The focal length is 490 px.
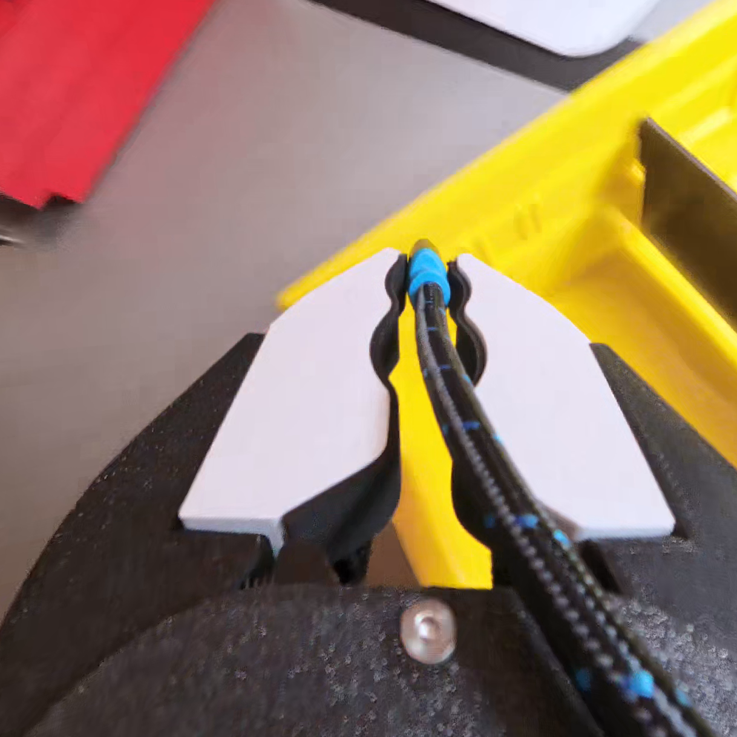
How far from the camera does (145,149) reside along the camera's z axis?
0.385 m

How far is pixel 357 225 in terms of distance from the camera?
283 millimetres

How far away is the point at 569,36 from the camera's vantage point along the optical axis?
244mm

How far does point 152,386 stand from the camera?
320mm

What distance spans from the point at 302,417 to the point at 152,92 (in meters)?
0.428

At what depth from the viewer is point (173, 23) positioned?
38.0 cm

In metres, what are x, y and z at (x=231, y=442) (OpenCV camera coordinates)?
(-0.020, 0.010, 0.079)

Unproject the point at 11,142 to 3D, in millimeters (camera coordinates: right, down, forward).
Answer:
(-234, -155, 338)

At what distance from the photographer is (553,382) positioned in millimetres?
83

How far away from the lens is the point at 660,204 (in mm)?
164

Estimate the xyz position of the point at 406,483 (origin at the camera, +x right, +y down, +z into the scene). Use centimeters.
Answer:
(1.6, 4.1, 19.4)

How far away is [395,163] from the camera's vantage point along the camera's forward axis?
28.1cm

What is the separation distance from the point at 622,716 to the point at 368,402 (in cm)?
5.0

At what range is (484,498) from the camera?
65mm
